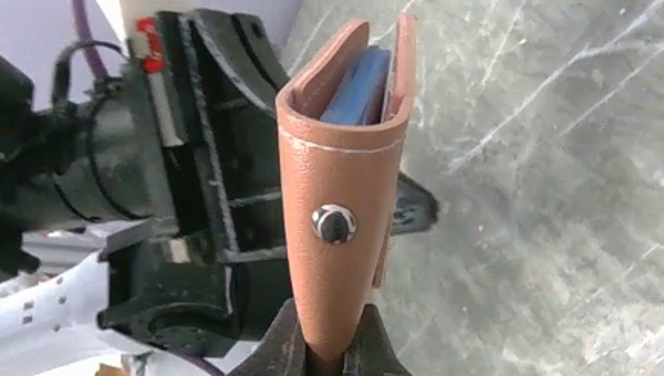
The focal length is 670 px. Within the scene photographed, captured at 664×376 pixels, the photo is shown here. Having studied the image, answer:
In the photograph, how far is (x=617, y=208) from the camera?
0.27 m

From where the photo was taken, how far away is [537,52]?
0.33 meters

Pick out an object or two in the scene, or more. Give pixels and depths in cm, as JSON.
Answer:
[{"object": "holder", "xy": [341, 197], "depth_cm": 10.1}, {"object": "blue credit card", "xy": [361, 87], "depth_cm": 12.0}]

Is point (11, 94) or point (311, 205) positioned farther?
point (11, 94)

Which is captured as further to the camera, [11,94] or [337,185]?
[11,94]

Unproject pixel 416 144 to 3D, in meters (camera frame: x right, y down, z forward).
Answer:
(0.054, -0.027, 0.420)

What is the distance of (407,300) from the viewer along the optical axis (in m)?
0.40

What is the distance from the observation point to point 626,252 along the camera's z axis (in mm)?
266

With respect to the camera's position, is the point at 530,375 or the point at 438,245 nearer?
the point at 530,375

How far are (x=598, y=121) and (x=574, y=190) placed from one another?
32mm

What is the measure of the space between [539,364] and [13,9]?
0.52 metres

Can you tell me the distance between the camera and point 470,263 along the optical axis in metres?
0.36

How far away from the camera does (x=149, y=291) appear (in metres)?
0.42

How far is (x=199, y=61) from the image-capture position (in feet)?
0.86

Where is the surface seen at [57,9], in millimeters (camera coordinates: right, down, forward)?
(-238, -153, 596)

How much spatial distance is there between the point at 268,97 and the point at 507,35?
156 mm

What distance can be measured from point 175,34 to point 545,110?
0.578 feet

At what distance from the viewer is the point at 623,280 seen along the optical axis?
0.27m
